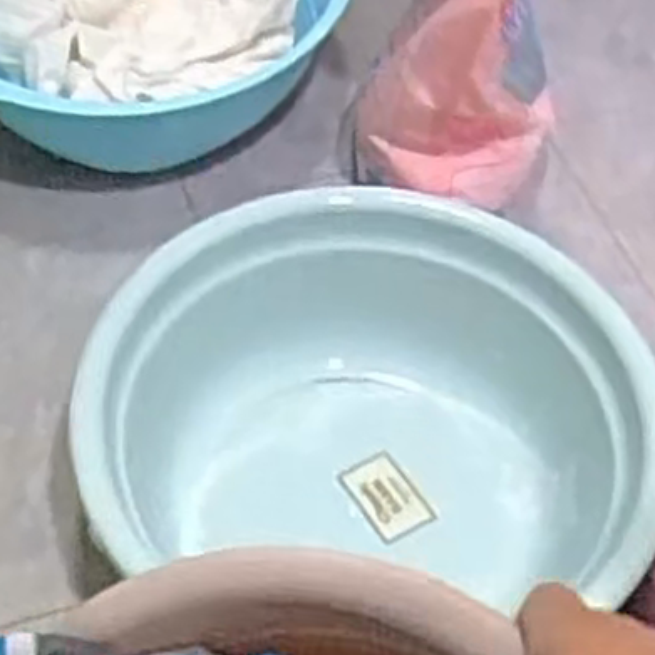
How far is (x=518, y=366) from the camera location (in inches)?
31.96

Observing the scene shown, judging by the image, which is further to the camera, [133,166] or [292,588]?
[133,166]

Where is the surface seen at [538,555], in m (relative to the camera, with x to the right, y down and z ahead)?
(0.133, 0.144, 0.798)

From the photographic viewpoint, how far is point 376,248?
32.55 inches

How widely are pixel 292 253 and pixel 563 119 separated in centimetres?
32.5

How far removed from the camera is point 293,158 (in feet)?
3.40

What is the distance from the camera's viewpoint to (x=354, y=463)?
0.84 m

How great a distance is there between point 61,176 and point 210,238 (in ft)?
0.87

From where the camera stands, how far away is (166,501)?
0.81 metres

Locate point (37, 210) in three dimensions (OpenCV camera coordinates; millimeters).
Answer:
(-228, -92, 964)

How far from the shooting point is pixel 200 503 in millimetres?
824

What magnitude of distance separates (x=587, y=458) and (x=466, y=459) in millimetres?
80

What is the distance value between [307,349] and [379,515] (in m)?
0.12

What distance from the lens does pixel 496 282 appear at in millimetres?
808

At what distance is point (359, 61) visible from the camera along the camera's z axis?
3.607 feet

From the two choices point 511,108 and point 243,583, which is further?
point 511,108

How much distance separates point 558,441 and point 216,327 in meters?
0.23

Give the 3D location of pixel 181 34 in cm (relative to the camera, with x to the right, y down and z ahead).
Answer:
(-11.7, -23.5, 98.9)

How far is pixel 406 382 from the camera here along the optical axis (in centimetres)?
84.6
